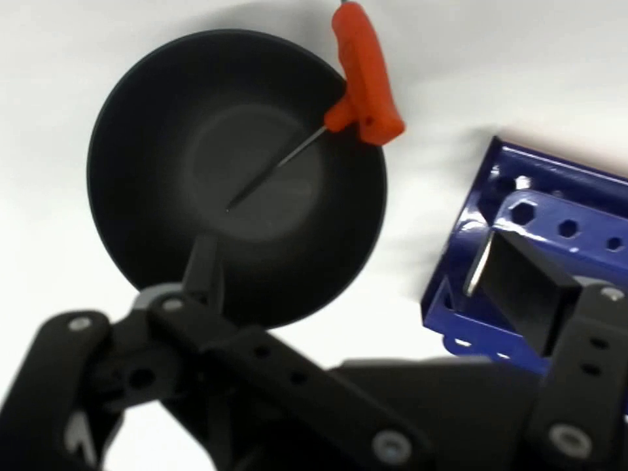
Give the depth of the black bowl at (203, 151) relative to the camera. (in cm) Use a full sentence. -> In camera coordinates, the black bowl at (203, 151) has a depth of 35.2 centimeters.
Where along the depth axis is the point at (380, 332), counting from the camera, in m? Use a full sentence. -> Seen from the camera, the point at (380, 332) lies at a depth of 0.365 meters.
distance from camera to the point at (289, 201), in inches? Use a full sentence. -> The range from the camera to the point at (289, 201) is 13.8 inches.
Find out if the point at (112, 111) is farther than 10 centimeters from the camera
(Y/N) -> Y.
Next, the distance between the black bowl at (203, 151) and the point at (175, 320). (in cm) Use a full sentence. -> The 3D distance between the black bowl at (203, 151) and the point at (175, 320) comes to 27.0 centimeters.
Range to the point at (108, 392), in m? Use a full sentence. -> From the lens, the point at (108, 392) is about 0.095 meters away.
